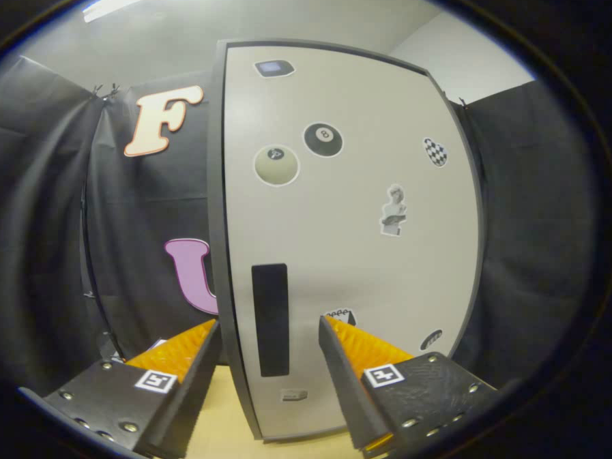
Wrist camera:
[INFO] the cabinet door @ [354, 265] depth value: 7.5 inches
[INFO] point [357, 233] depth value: 7.5 inches
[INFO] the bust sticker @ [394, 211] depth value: 7.9 inches
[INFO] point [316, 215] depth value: 7.2 inches
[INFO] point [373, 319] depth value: 7.8 inches
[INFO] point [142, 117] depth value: 20.8 inches
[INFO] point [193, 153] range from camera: 22.6 inches
